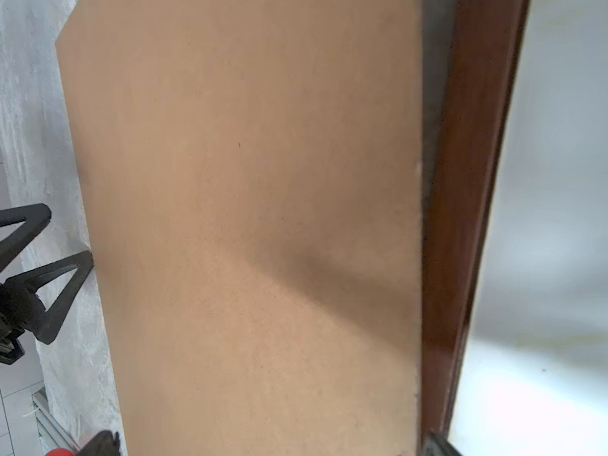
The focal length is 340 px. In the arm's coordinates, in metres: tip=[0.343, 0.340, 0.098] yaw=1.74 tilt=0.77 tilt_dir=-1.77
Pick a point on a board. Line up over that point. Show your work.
Board: pixel (249, 193)
Going straight down, the gripper lands at: (359, 370)
Error right in the image ≈ -0.050 m
Error up in the image ≈ 0.062 m
Image right, in the arm's axes = (cos(yaw), sin(yaw)) = (cos(1.74), sin(1.74)) = (-0.168, 0.986)
Image up, in the arm's axes = (-sin(yaw), cos(yaw)) = (-0.986, -0.168)
Move = error right · image right + error up · image up = -0.050 · (-0.168, 0.986) + 0.062 · (-0.986, -0.168) = (-0.053, -0.060) m
New position = tip + move = (0.343, 0.340) + (-0.053, -0.060) = (0.290, 0.280) m
Distance to move = √((-0.053)² + (-0.060)²) = 0.080 m
Lined up to begin with (within 0.02 m)? 0.080 ≥ 0.02, so no
